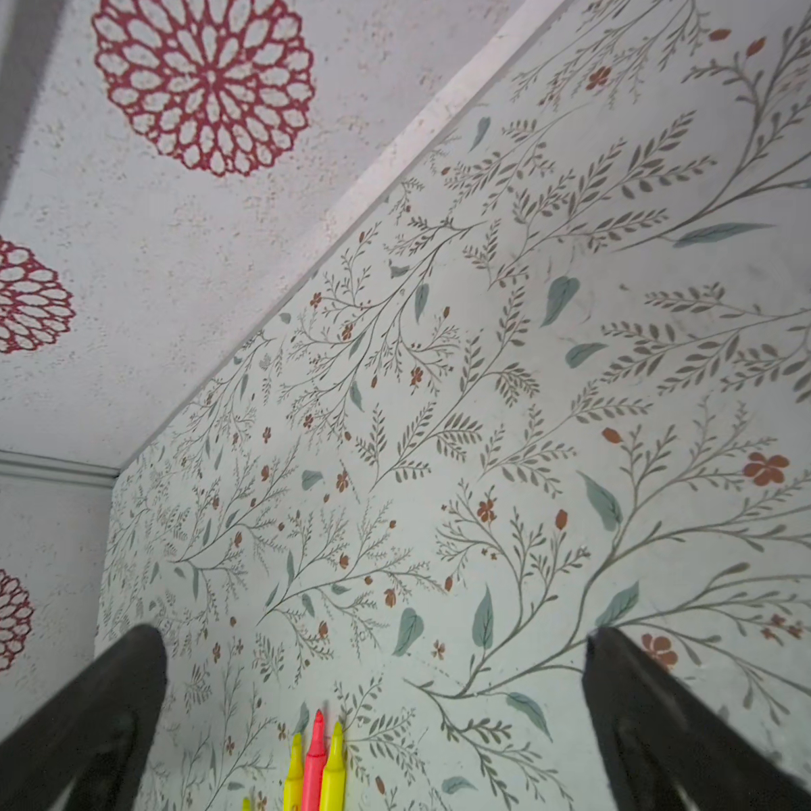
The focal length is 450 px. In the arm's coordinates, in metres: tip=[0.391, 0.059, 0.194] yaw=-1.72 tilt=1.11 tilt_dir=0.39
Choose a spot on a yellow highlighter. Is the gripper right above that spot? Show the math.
Yellow highlighter: pixel (334, 775)
Going straight down, the gripper lands at: (653, 624)
Offset right in the picture ≈ -0.215 m
Offset up in the picture ≈ -0.089 m
Picture right, in the arm's axes = (cos(yaw), sin(yaw)) = (cos(-1.72), sin(-1.72)) = (-0.149, -0.989)
Picture up, in the arm's axes = (-sin(yaw), cos(yaw)) = (0.989, -0.149)
Move = offset right * picture right + offset up * picture up = -0.215 * (-0.149, -0.989) + (-0.089) * (0.989, -0.149) = (-0.056, 0.226) m
Target = tip + move = (0.391, 0.059) + (-0.056, 0.226) = (0.335, 0.285) m
Distance to move = sqrt((-0.056)^2 + 0.226^2) = 0.233 m
Lined up (within 0.02 m)? 0.233 >= 0.02, so no
